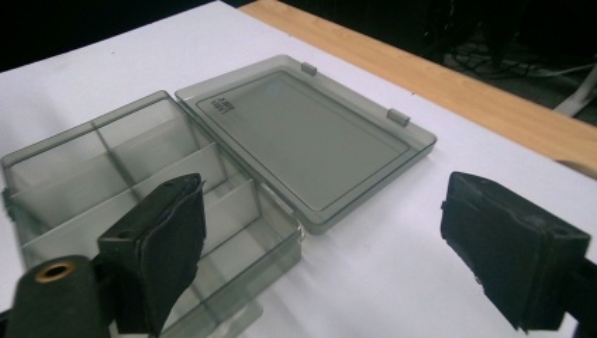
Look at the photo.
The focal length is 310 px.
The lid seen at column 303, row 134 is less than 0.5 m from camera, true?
Yes
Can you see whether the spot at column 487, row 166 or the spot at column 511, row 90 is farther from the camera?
The spot at column 511, row 90
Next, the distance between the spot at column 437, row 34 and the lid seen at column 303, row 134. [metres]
1.551 m
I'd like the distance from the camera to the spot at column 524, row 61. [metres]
1.538 m
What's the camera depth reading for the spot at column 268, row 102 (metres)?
0.320 m
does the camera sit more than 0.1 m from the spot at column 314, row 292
Yes
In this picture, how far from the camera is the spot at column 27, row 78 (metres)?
0.385 m
